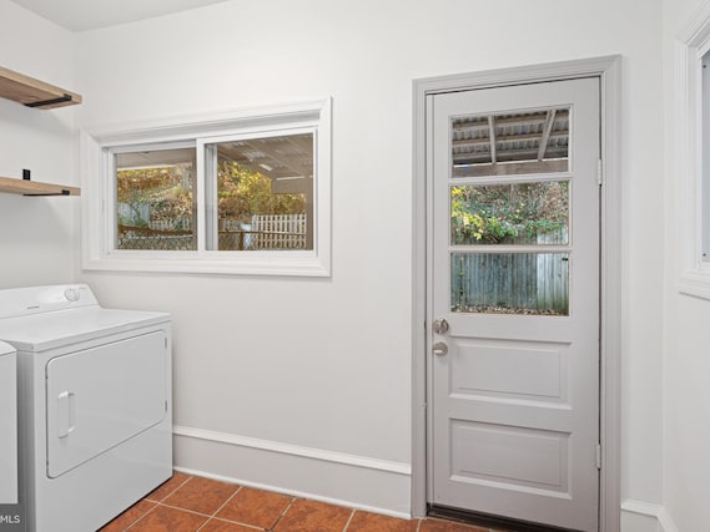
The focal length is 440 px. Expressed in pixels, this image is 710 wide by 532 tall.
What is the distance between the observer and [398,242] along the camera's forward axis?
2170 mm

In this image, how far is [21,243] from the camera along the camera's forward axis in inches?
97.5

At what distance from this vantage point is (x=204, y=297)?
8.27ft

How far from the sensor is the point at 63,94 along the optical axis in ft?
7.71

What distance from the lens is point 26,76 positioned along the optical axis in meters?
2.29

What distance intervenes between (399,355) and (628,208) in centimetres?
119

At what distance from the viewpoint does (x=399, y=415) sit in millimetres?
2190

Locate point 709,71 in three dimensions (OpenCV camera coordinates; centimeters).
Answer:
(125, -69, 160)

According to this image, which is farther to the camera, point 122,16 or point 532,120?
point 122,16

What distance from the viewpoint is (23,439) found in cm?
175

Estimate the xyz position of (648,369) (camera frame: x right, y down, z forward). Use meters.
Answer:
(1.23, 0.43, 1.89)

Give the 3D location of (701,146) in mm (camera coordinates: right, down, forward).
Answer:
(1223, -423, 1602)

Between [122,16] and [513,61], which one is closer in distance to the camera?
[513,61]

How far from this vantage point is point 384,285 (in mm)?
2201

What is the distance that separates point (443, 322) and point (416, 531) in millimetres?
978

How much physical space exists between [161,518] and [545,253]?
2.22 m

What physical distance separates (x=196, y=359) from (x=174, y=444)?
0.54m

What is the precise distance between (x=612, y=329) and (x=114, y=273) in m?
2.74

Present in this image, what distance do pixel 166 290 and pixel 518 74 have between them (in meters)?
2.20

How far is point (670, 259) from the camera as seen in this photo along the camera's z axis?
1795mm
